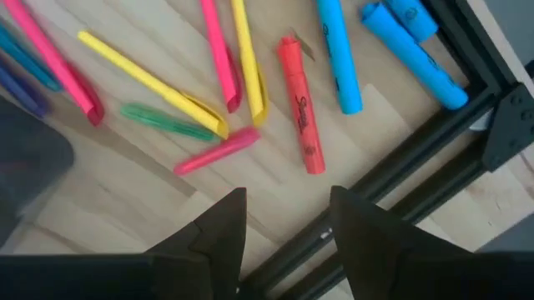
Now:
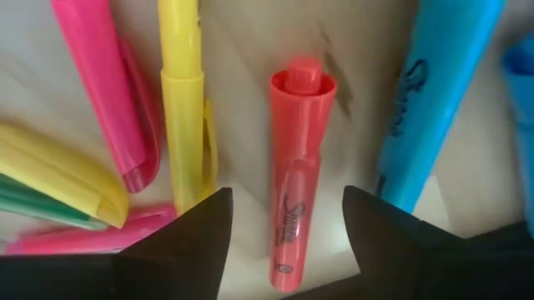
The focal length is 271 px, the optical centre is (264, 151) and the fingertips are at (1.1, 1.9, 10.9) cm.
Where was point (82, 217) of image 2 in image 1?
[210, 137]
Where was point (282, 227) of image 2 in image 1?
[300, 117]
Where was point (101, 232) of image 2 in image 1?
[216, 149]
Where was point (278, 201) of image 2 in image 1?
[293, 101]
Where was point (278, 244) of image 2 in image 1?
[301, 131]
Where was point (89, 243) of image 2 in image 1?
[213, 156]
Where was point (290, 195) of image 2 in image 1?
[297, 94]
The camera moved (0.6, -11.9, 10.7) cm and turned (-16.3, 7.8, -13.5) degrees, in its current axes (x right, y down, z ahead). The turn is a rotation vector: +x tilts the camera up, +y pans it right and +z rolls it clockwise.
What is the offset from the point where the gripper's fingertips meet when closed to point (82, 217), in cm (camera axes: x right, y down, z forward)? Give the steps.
In image 1: (210, 137)
Lens distortion: small
With the camera's turn undone = (210, 137) rotated by (16.3, -7.8, 13.5) degrees = (180, 36)
Shift in y = 36 − 217 = -181 px
Pixels from centre = 36 − 151 = -115 px
Depth = (focal length × move down − pixels from centre × move ahead) / shift = (271 × (-11.9) − (-115) × 10.7) / (-181) = (-3224.9 − (-1230.5)) / (-181) = -1994.4 / (-181) = 11.0 cm
Right of the camera = (x − centre x) × depth / focal length = (82 − 264) × 11.0 / 271 = -7.4 cm
Down from the camera = (y − centre y) × depth / focal length = (217 − 151) × 11.0 / 271 = 2.7 cm
Offset = (right, down, depth) − fingertips = (-7.4, 2.7, 11.0) − (1.1, 1.9, 10.9) = (-8.5, 0.8, 0.1) cm
Is that point where the fingertips would close? no
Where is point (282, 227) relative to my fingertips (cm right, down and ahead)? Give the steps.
In image 1: (300, 117)
Lens distortion: small
With the camera's turn undone = (300, 117) rotated by (16.3, -7.8, 13.5) degrees = (281, 41)
Shift in y = 41 − 227 = -186 px
Pixels from centre = 41 − 151 = -110 px
Depth = (focal length × move down − pixels from centre × move ahead) / shift = (271 × (-11.9) − (-110) × 10.7) / (-186) = (-3224.9 − (-1177)) / (-186) = -2047.9 / (-186) = 11.0 cm
Right of the camera = (x − centre x) × depth / focal length = (282 − 264) × 11.0 / 271 = 0.7 cm
Down from the camera = (y − centre y) × depth / focal length = (227 − 151) × 11.0 / 271 = 3.1 cm
Offset = (right, down, depth) − fingertips = (0.7, 3.1, 11.0) − (1.1, 1.9, 10.9) = (-0.4, 1.2, 0.1) cm
Is that point where the fingertips would close? maybe
